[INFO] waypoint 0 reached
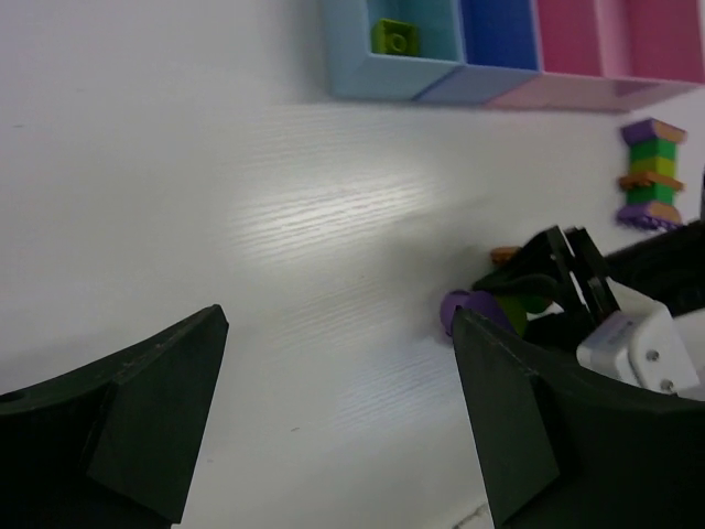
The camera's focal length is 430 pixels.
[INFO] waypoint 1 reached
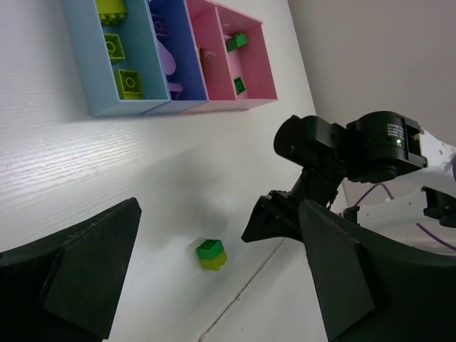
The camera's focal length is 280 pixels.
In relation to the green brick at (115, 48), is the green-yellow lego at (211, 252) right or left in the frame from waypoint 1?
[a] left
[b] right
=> [b]
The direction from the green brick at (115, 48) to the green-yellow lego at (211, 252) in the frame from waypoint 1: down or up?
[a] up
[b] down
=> [b]
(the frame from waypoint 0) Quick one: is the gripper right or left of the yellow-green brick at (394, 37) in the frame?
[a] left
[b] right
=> [a]
